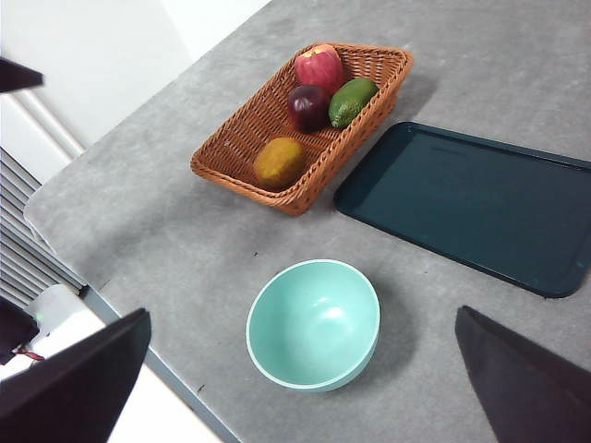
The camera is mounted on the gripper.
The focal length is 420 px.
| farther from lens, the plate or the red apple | the red apple |
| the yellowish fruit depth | 51.0 centimeters |
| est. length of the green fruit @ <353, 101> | 7.6 centimeters |
